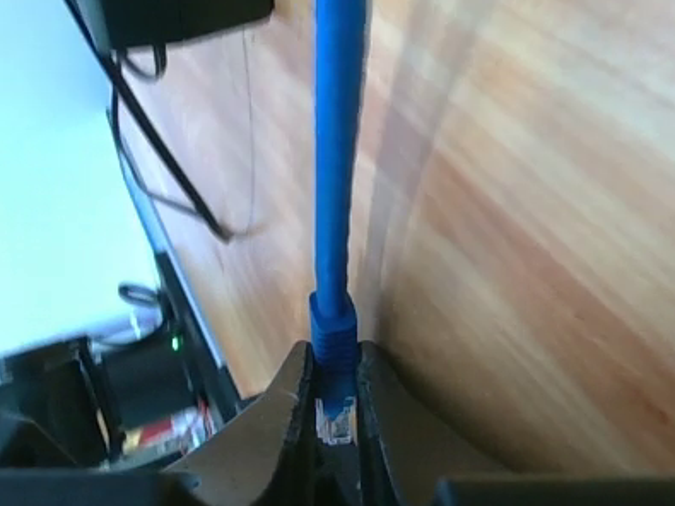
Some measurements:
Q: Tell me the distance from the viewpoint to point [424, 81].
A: The depth is 0.094 metres.
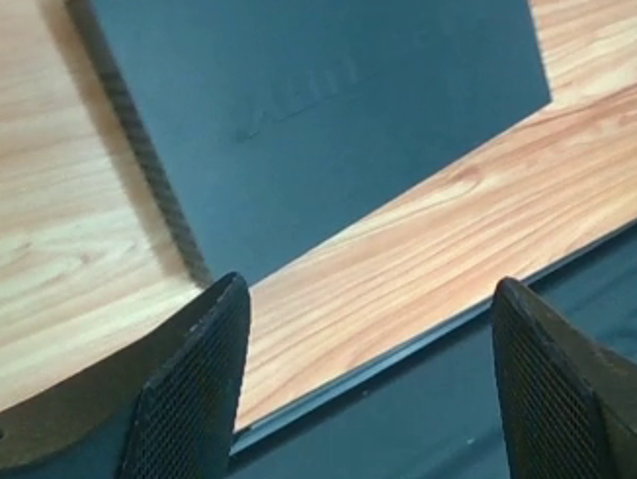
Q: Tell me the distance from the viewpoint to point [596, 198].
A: The depth is 0.365 metres.
